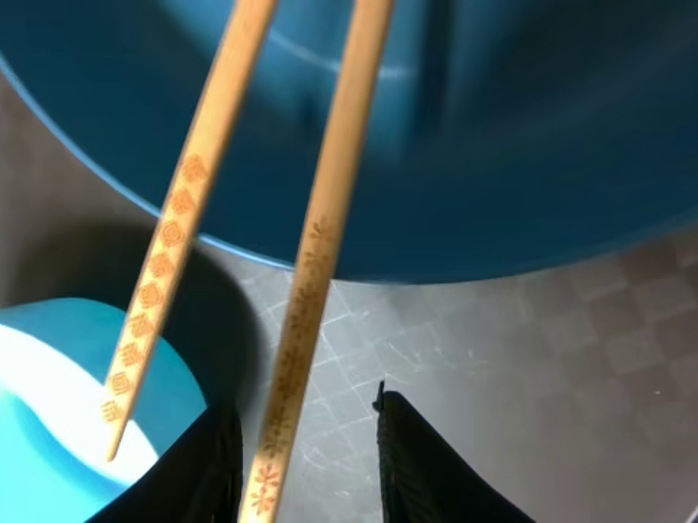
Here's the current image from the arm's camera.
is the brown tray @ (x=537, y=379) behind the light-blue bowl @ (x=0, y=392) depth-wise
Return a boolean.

false

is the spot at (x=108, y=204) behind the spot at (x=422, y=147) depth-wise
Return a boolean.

true

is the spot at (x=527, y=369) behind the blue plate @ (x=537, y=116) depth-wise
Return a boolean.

true

